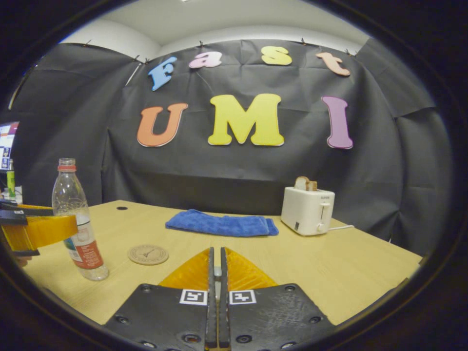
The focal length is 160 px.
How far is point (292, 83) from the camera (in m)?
0.606
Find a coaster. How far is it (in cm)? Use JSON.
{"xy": [149, 255], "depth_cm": 30.2}
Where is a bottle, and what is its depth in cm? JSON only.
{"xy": [90, 266], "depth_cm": 15.9}
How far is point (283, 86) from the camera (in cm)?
62.5
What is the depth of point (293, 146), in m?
0.642
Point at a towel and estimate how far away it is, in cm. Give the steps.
Location: (253, 225)
Edges: (170, 219), (277, 229)
Span in the image = sqrt((277 - 170)^2 + (229 - 219)^2) = 107 px
Real span: about 37.5 cm
Depth = focal length * real span / span in the image = 160 * 37.5 / 107 = 56.1 cm
